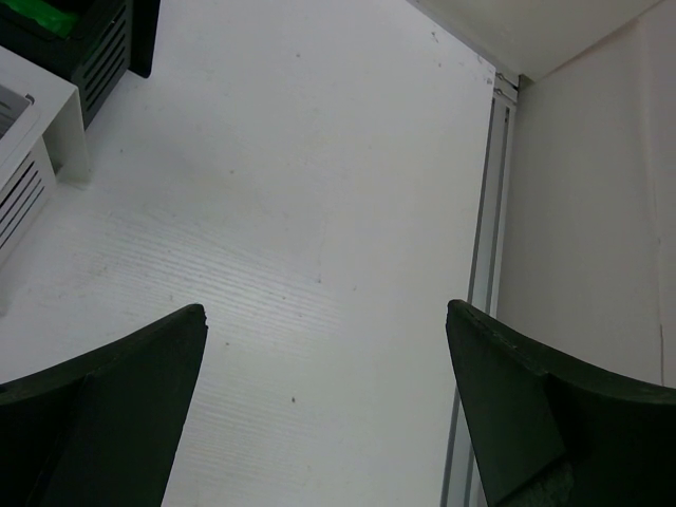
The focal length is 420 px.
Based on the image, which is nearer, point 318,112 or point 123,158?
point 123,158

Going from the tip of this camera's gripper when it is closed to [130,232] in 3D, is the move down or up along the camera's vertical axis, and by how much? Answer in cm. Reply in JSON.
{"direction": "up", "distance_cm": 3.7}

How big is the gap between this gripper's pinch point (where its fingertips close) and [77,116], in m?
0.18

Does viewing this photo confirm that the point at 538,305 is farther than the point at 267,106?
Yes

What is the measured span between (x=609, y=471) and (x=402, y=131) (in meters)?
0.45

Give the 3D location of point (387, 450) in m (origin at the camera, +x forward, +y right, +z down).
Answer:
(0.382, 0.043, 0.178)

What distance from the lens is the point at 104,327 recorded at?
0.30 meters

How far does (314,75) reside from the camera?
43.1cm

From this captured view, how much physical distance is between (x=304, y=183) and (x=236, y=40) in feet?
0.50

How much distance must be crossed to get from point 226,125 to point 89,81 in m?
0.13

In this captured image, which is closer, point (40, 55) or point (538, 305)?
point (40, 55)

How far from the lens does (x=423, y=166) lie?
47.8cm

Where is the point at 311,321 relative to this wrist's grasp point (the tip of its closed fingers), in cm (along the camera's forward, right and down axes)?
(22.3, -2.1, 3.9)

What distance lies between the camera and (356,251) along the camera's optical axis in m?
0.41

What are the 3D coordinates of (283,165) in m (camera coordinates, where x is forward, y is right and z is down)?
(0.392, -0.053, -0.085)

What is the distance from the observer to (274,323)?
356 millimetres

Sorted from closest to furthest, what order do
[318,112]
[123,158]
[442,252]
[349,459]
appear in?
1. [123,158]
2. [349,459]
3. [318,112]
4. [442,252]

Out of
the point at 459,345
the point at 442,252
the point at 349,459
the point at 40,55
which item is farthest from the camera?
the point at 442,252

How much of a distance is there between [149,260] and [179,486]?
0.17 meters

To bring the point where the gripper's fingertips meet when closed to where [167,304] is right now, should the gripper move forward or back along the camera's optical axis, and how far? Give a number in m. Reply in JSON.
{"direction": "forward", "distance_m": 0.170}

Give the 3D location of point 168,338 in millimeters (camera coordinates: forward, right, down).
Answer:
(116, -48, 23)

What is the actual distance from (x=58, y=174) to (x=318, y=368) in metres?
0.25

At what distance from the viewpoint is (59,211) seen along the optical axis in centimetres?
29.7

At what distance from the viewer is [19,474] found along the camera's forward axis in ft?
0.21

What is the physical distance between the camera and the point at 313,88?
0.43 metres

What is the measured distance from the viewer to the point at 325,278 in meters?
0.39

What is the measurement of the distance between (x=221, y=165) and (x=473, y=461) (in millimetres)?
384
